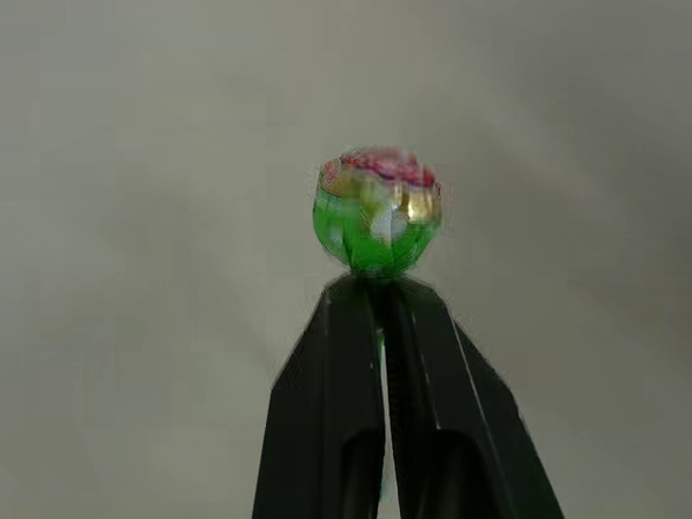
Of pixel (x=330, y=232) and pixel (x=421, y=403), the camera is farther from pixel (x=330, y=232).
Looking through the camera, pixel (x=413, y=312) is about 0.078 m away.
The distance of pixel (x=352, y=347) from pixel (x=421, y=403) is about 0.014 m.
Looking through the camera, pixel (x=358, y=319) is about 0.077 m away.
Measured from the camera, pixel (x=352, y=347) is 0.071 m away.
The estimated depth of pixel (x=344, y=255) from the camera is 0.088 m.
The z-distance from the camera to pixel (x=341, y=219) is 0.085 m.
